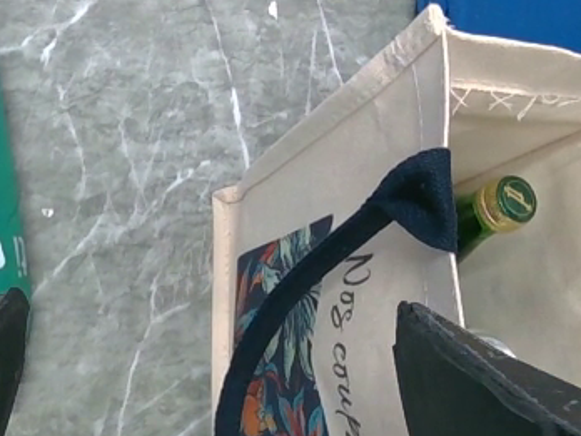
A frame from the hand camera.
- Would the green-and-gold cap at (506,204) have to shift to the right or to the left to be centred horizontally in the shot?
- Left
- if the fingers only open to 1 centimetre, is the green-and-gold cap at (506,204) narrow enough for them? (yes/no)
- No
